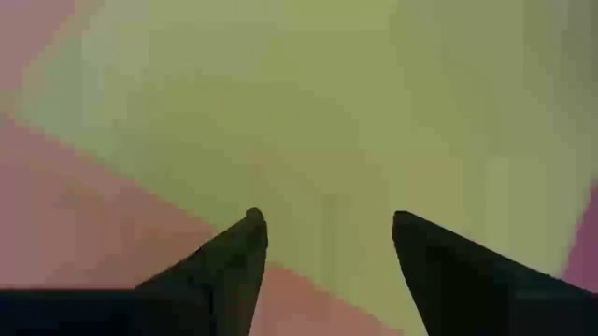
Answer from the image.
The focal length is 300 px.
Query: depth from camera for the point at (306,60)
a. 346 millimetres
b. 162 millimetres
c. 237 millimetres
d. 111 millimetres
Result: b. 162 millimetres
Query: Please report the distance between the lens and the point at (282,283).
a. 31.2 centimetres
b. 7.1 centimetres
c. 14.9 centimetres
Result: c. 14.9 centimetres
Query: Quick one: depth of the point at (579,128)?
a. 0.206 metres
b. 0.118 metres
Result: a. 0.206 metres
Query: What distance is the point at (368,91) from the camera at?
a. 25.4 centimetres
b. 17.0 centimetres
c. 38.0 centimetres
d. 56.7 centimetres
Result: b. 17.0 centimetres
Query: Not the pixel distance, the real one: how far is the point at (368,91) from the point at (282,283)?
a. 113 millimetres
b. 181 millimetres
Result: a. 113 millimetres
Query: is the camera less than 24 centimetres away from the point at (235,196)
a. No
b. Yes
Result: b. Yes
